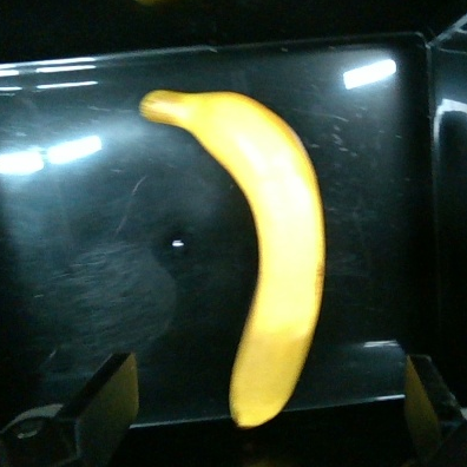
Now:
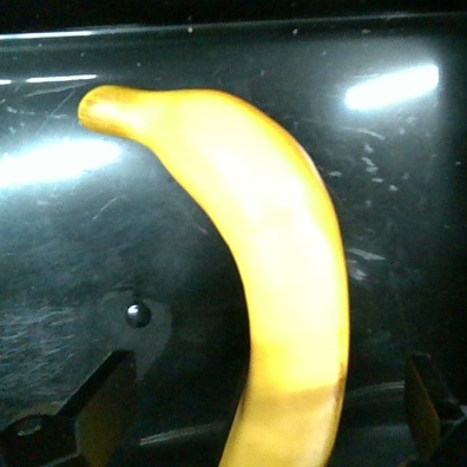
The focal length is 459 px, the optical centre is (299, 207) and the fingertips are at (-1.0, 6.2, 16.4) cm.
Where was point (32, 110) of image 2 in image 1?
[106, 107]
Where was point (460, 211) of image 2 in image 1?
[401, 170]
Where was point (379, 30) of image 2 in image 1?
[341, 46]
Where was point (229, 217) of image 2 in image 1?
[245, 178]
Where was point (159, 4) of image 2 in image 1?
[192, 34]
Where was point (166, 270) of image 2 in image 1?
[201, 215]
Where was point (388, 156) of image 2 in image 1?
[350, 132]
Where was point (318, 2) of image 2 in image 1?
[298, 30]
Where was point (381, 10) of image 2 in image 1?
[342, 33]
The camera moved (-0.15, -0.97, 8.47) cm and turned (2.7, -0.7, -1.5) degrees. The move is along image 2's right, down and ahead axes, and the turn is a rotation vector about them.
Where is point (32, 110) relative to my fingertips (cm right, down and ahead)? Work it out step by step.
Match in image 1: (106, 107)
Lens distortion: small
With the camera's turn undone = (106, 107) rotated by (-2.7, 0.7, 1.5) degrees = (117, 125)
Shift in x = 117 − 32 = 85 px
Pixels from centre = 117 − 299 = -182 px
Depth = (focal length × move right − pixels from centre × move ahead) ÷ shift = (459 × (-0.15) − (-182) × 8.47) ÷ 85 = (-68.85 − (-1541.54)) ÷ 85 = 1472.69 ÷ 85 = 17.3 cm
Right of the camera = (x − centre x) × depth ÷ focal length = (32 − 299) × 17.3 ÷ 459 = -10.1 cm
Down from the camera = (y − centre y) × depth ÷ focal length = (110 − 207) × 17.3 ÷ 459 = -3.7 cm
Offset = (right, down, depth) − fingertips = (-10.1, -3.7, 17.3) − (-1.0, 6.2, 16.4) = (-9.1, -9.9, 0.9) cm
If I closed now, would that point be between the fingertips? no
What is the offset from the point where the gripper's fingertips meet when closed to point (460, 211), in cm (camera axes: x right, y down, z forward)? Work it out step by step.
Match in image 1: (401, 170)
Lens distortion: small
With the camera's turn undone = (401, 170) rotated by (-2.7, 0.7, 1.5) degrees = (407, 194)
Shift in x = 407 − 460 = -53 px
Pixels from centre = 407 − 299 = 108 px
Depth = (focal length × move right − pixels from centre × move ahead) ÷ shift = (459 × (-0.15) − 108 × 8.47) ÷ (-53) = (-68.85 − 914.76) ÷ (-53) = -983.61 ÷ (-53) = 18.6 cm
Right of the camera = (x − centre x) × depth ÷ focal length = (460 − 299) × 18.6 ÷ 459 = 6.5 cm
Down from the camera = (y − centre y) × depth ÷ focal length = (211 − 207) × 18.6 ÷ 459 = 0.2 cm
Offset = (right, down, depth) − fingertips = (6.5, 0.2, 18.6) − (-1.0, 6.2, 16.4) = (7.5, -6.0, 2.2) cm
If I closed now, would that point be between the fingertips? no
